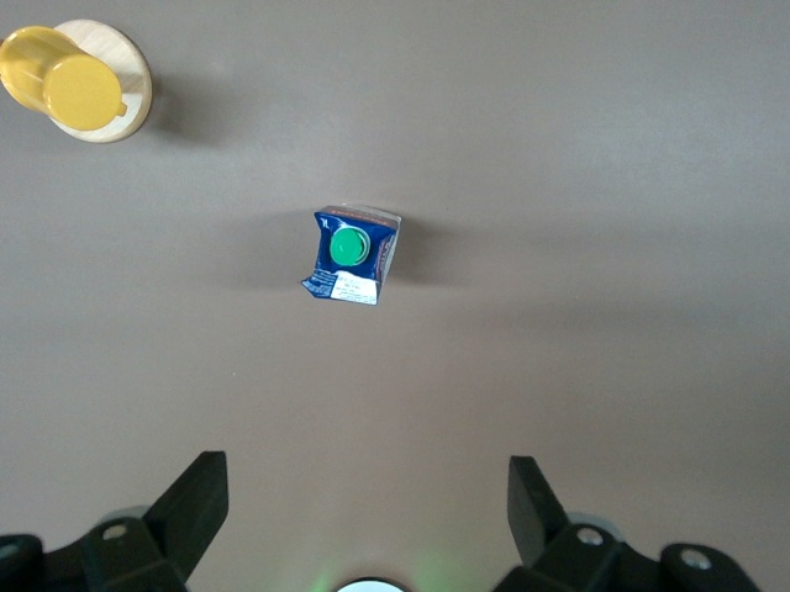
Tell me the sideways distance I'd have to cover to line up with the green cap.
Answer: 1.2 inches to the left
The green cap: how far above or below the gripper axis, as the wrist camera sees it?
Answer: 3.4 inches up
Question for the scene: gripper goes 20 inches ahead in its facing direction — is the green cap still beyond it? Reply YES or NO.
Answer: NO
